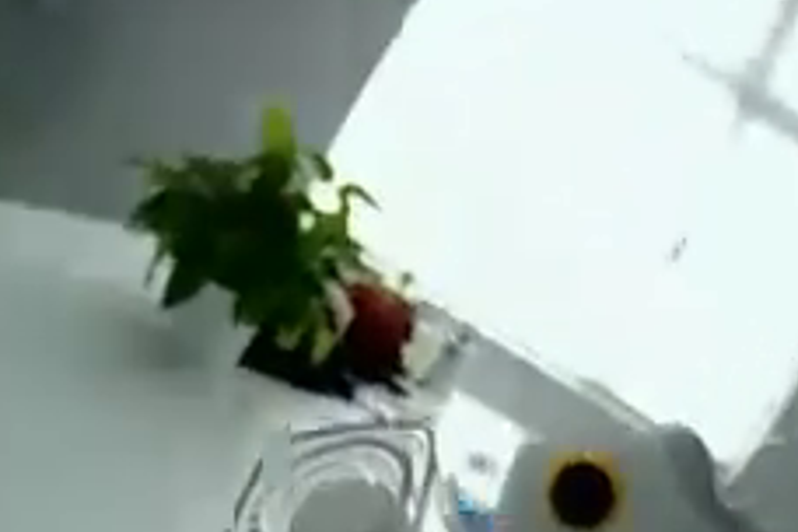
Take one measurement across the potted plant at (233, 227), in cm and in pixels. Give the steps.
Real size ≈ 32.2 cm
Opposite edges: (135, 215), (353, 243)
Size in pixels = √((353 − 135)² + (243 − 215)²) = 220 px
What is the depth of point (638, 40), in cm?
231.6
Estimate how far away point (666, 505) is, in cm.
24.7
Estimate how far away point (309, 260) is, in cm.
102.2
